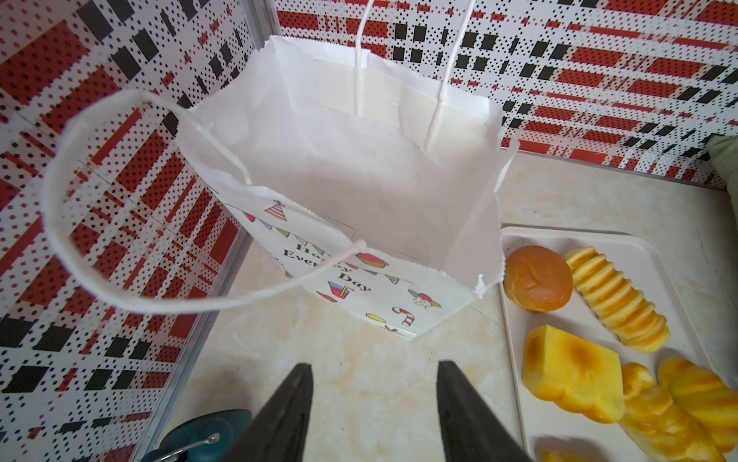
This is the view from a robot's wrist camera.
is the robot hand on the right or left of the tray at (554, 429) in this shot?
Left
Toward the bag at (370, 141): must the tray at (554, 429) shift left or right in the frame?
Left
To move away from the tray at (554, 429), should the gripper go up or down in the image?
Up
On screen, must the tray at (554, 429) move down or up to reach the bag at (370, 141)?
Up
